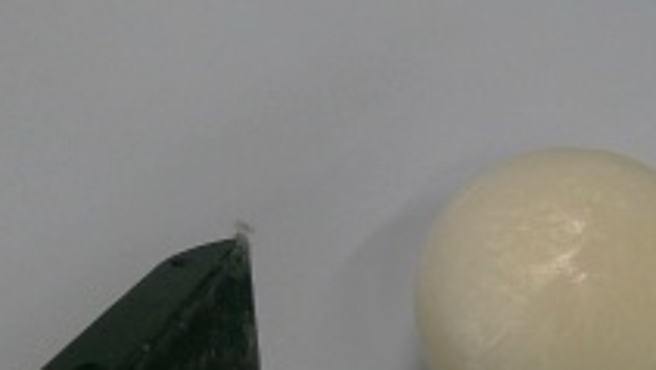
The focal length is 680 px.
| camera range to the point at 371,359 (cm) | 15.8 |
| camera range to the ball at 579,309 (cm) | 12.4 |
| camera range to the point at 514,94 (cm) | 19.9 |
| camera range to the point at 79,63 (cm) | 22.4 |
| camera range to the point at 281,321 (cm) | 16.6 |
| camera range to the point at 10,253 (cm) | 18.8 |
